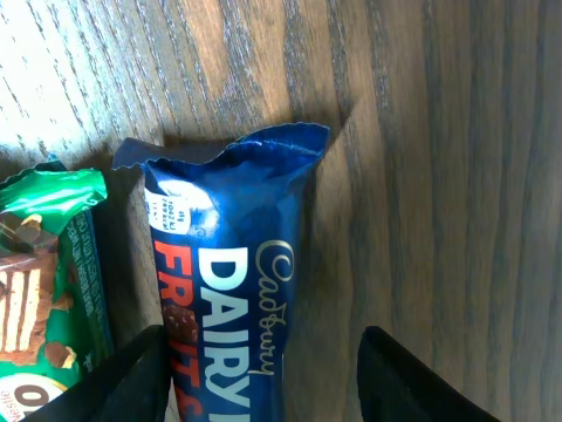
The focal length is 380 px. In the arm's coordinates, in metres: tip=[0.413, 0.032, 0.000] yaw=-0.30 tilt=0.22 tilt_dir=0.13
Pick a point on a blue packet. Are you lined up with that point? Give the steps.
Blue packet: pixel (224, 194)
Spot straight below the gripper: (258, 346)
Error right in the image ≈ -0.008 m
Error up in the image ≈ 0.044 m
Image right, in the arm's axes = (cos(yaw), sin(yaw)) = (cos(-0.30), sin(-0.30)) = (0.955, -0.296)
Image up, in the arm's axes = (-sin(yaw), cos(yaw)) = (0.296, 0.955)
Move = error right · image right + error up · image up = -0.008 · (0.955, -0.296) + 0.044 · (0.296, 0.955) = (0.005, 0.044) m
New position = tip + move = (0.413, 0.032) + (0.005, 0.044) = (0.418, 0.076) m
Distance to move = √(0.005² + 0.044²) = 0.044 m
Lined up (within 0.02 m)? 0.044 ≥ 0.02, so no
